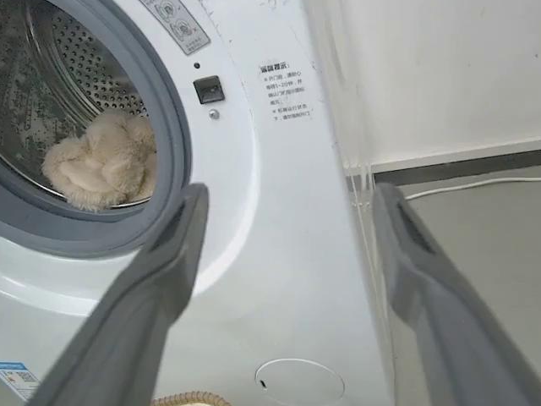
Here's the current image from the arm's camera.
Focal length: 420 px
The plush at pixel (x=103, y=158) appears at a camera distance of 56.8 cm.
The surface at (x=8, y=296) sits 54.7 cm from the camera.
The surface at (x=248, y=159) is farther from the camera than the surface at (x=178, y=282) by 28.8 cm.
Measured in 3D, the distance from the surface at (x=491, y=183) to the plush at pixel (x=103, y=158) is 77.8 cm.
